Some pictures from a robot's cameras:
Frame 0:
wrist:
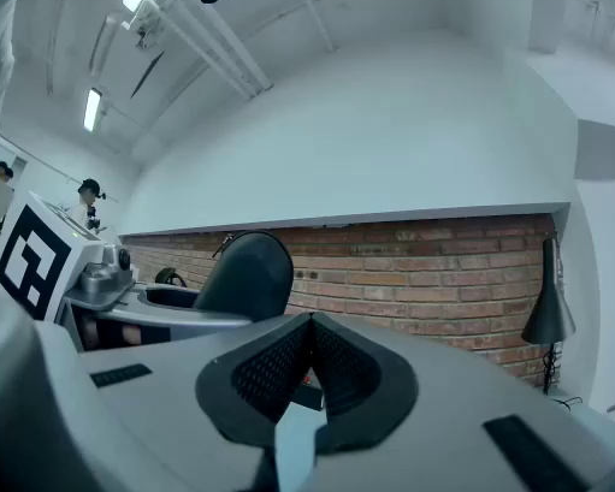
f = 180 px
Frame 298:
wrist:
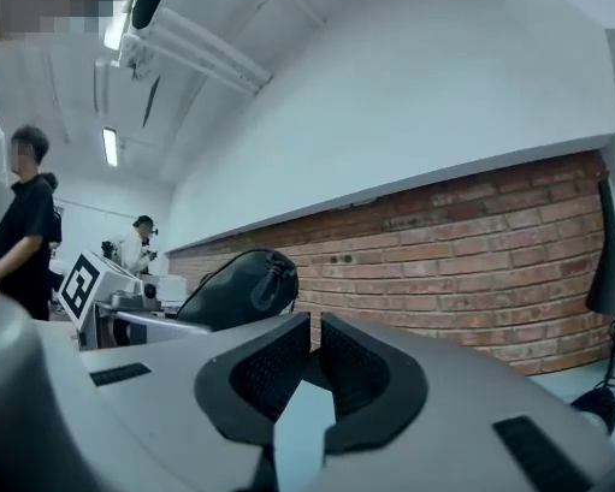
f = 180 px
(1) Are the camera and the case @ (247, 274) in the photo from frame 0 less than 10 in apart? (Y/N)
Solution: Y
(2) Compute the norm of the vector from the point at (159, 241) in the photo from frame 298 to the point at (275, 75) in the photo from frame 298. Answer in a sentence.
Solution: As the crow flies, the point at (159, 241) in the photo from frame 298 to the point at (275, 75) in the photo from frame 298 is 154.2 in.
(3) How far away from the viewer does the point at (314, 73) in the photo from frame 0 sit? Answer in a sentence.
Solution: The point at (314, 73) in the photo from frame 0 lies at roughly 45.3 in from the camera.
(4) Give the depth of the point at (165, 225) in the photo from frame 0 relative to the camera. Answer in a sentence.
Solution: The z-distance from the camera to the point at (165, 225) in the photo from frame 0 is 60.3 in.
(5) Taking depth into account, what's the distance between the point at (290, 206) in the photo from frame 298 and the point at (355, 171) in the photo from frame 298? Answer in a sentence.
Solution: The 3D distance between the point at (290, 206) in the photo from frame 298 and the point at (355, 171) in the photo from frame 298 comes to 14.6 in.
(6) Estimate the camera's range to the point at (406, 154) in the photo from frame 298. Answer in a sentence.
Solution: Looking through the camera, the point at (406, 154) in the photo from frame 298 is about 20.6 in away.
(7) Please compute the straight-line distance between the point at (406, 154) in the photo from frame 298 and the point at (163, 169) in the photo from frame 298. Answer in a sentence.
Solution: Measured point to point, the point at (406, 154) in the photo from frame 298 and the point at (163, 169) in the photo from frame 298 are 181.9 in apart.
